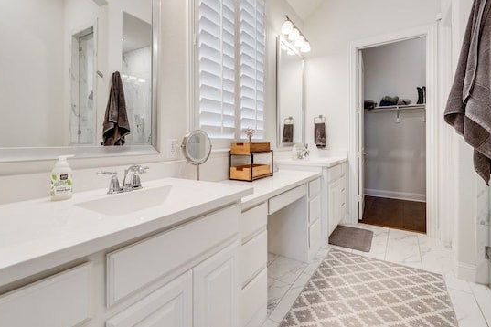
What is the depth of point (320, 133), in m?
3.186
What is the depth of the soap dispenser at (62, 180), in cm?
89.9
